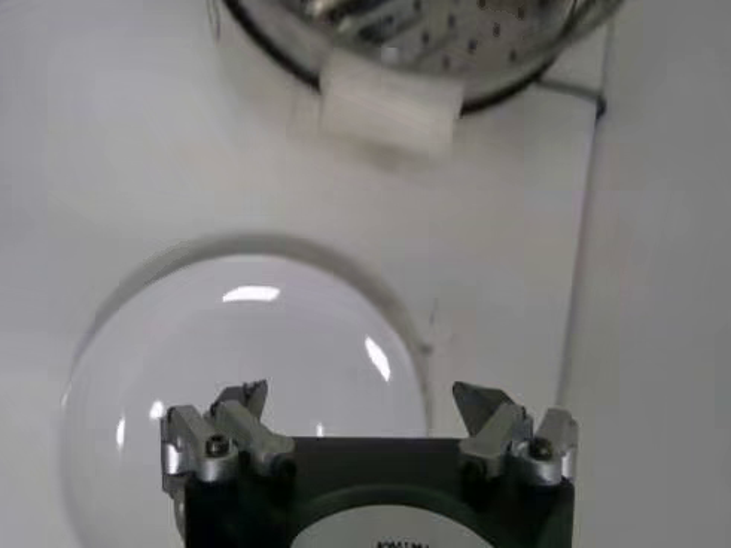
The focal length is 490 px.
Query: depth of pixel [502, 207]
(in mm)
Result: About 509 mm
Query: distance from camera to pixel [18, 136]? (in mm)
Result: About 408 mm
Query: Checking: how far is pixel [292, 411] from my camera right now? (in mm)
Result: About 442 mm
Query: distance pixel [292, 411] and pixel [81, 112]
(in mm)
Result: About 330 mm
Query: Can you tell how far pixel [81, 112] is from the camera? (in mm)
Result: About 421 mm
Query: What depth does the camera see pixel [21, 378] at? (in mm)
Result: About 395 mm
